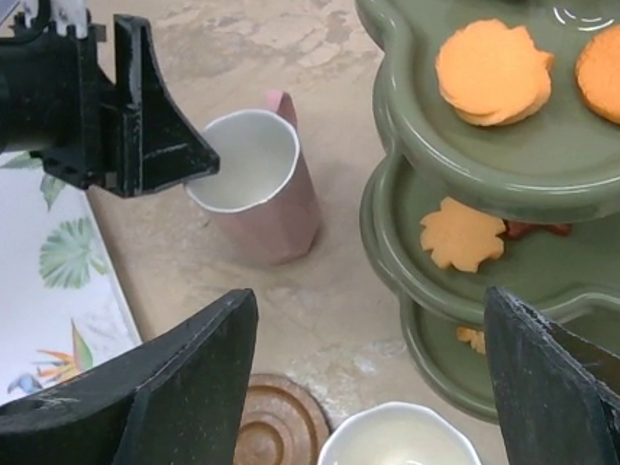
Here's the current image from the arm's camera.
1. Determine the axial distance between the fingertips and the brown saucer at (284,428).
7 centimeters
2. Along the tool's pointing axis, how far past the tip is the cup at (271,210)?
18 centimeters
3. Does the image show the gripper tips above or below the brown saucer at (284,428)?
Above
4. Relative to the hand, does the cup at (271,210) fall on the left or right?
Left
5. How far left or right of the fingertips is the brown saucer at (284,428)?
Left by 6 centimeters
